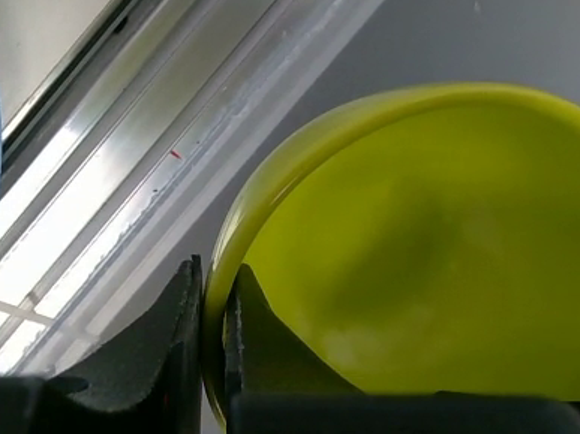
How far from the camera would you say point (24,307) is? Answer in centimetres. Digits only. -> 25.4
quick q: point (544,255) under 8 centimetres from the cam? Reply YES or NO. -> NO
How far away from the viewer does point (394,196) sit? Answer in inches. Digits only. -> 6.9
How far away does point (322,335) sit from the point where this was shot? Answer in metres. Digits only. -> 0.184
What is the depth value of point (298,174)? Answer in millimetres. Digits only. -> 116
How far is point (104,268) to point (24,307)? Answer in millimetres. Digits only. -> 39
